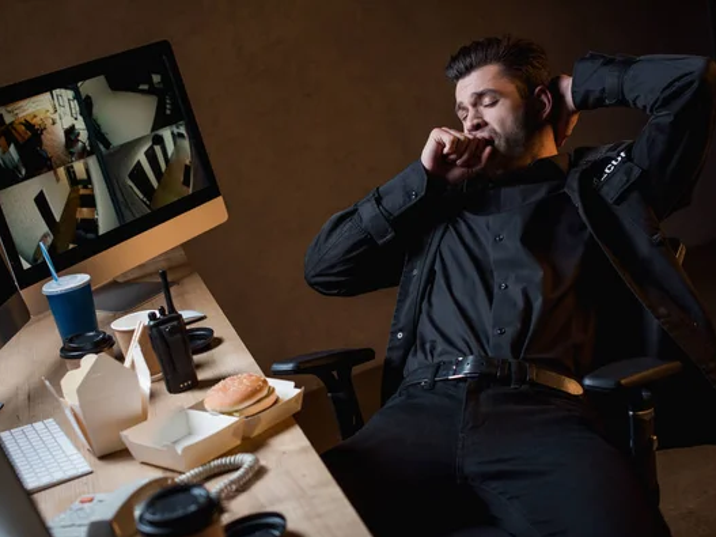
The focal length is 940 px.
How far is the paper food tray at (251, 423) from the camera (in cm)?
159.5
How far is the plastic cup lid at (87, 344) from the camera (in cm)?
202.9
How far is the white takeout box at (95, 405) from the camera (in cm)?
158.5
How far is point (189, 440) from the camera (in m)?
1.529
